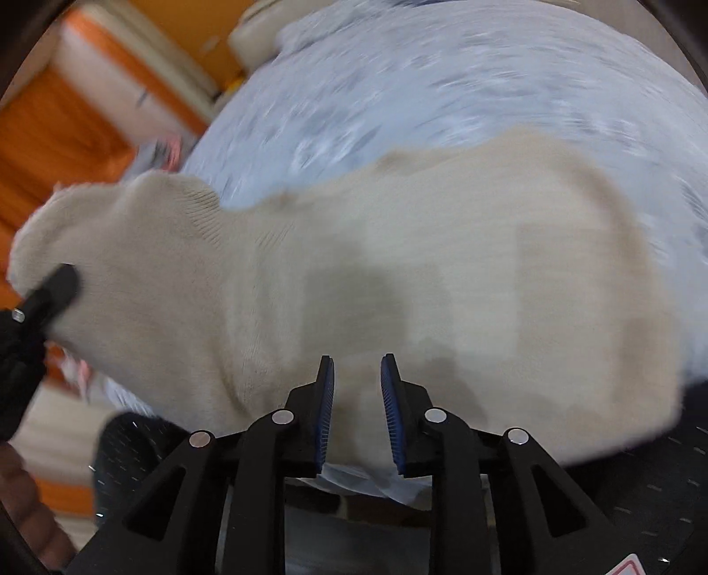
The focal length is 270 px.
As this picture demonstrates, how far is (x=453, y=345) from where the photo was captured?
0.552 feet

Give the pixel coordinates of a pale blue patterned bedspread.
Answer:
[443,67]

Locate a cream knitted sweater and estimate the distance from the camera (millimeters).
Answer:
(398, 274), 205 millimeters

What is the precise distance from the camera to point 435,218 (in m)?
0.21

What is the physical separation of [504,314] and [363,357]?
3.99 inches

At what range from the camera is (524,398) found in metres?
0.14

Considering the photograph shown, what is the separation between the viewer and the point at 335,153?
0.34m

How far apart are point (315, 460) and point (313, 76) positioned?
866 mm

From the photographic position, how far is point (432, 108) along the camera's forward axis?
11.51 inches

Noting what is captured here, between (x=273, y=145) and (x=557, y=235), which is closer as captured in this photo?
(x=557, y=235)

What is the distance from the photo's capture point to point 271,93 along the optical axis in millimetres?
689

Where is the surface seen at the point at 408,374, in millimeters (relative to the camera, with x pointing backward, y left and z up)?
(-175, -35, -51)

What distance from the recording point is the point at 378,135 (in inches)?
12.36

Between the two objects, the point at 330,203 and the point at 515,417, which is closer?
the point at 515,417

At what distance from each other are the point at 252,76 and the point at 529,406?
6.316ft

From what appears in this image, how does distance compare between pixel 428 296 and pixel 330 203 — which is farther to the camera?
pixel 330 203

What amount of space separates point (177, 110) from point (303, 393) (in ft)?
7.50

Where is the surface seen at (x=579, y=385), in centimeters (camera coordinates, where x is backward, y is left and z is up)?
(-12.0, -13.7, -5.4)

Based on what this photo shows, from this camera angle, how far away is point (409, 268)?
20.3 cm
